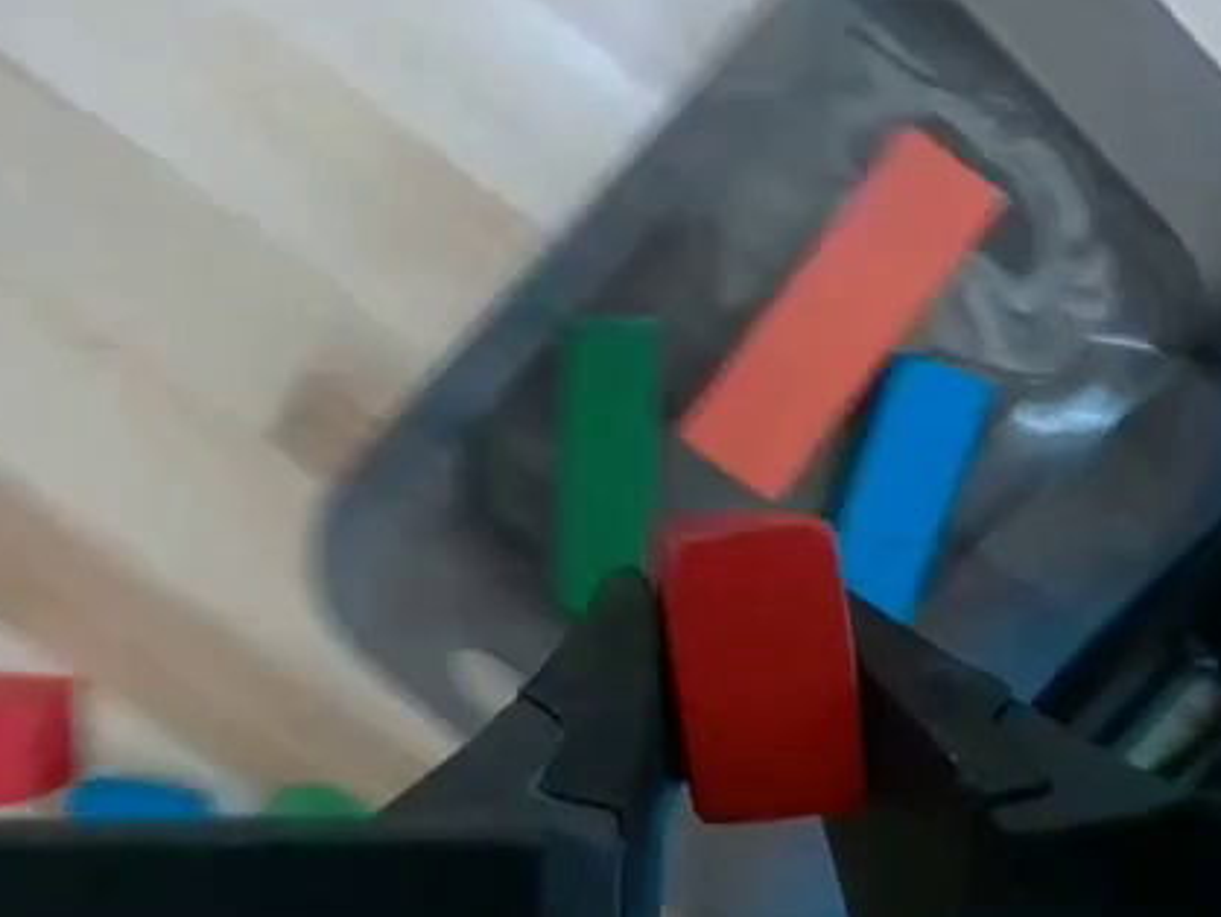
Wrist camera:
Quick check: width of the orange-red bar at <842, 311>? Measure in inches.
about 1.2 in
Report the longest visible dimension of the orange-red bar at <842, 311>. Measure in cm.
about 9.0 cm
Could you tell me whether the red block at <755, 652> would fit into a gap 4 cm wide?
yep
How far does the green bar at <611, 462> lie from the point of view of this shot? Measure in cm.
about 23.0 cm
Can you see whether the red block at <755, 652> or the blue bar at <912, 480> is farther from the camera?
the blue bar
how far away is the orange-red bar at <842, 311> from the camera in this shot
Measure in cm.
about 22.3 cm
